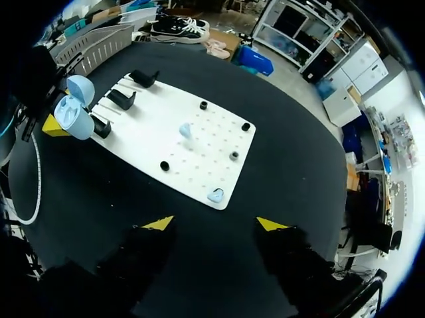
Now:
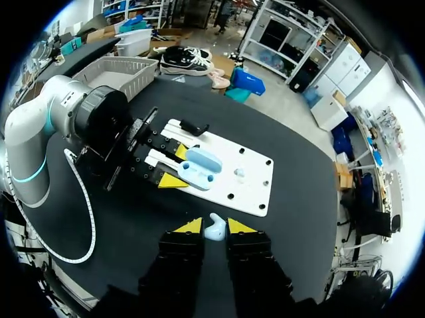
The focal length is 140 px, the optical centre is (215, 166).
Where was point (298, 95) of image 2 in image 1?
[311, 85]
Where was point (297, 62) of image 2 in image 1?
[313, 52]
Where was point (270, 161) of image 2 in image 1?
[249, 126]
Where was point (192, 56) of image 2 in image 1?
[185, 24]
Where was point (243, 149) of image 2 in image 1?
[205, 103]
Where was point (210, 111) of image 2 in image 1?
[178, 65]
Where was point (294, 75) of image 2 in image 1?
[308, 65]
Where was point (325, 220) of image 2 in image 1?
[326, 227]
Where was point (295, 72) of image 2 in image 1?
[310, 61]
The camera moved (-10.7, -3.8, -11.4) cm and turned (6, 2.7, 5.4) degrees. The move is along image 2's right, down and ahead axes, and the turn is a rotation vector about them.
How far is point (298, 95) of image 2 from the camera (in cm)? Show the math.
In image 1: (311, 85)
Lens distortion: too large to triangulate
Depth ≈ 234.1 cm
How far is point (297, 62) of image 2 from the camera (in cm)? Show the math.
In image 1: (313, 52)
Lens distortion: too large to triangulate
Depth ≈ 187.6 cm
